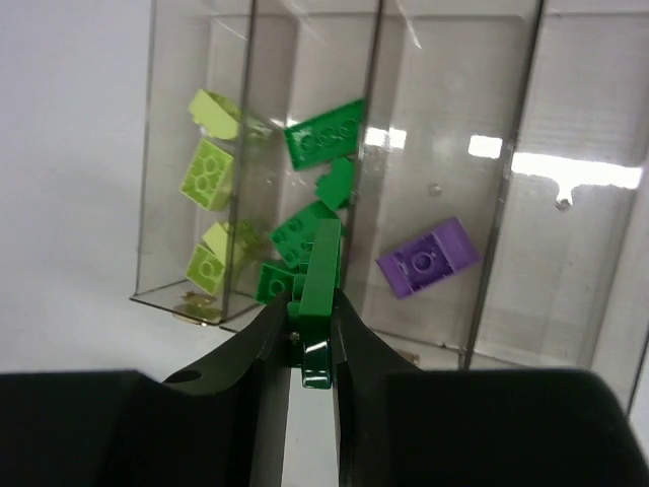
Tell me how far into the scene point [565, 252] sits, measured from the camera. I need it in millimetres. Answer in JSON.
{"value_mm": 250}
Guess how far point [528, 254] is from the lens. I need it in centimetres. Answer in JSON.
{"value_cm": 25.8}
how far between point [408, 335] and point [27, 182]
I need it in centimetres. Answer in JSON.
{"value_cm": 41.3}
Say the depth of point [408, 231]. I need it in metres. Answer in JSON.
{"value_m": 0.282}
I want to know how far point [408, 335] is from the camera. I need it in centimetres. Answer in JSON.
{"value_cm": 29.2}
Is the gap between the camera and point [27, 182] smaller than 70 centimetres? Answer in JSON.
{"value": true}
